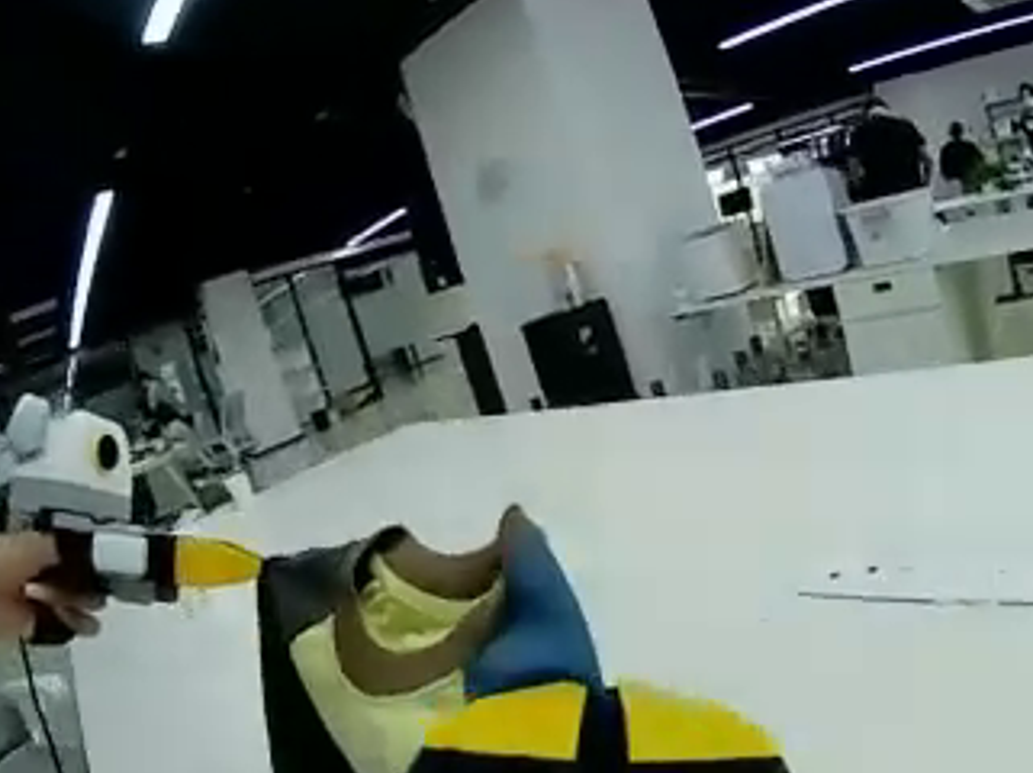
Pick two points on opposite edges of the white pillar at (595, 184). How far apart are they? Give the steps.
Physical size: about 138.5 cm
Edges: (449, 230), (698, 152)
Size in the image = sqrt((698 - 449)^2 + (230 - 152)^2) = 261 px
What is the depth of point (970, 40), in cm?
482.0
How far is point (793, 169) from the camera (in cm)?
237.3
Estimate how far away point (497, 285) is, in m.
3.43
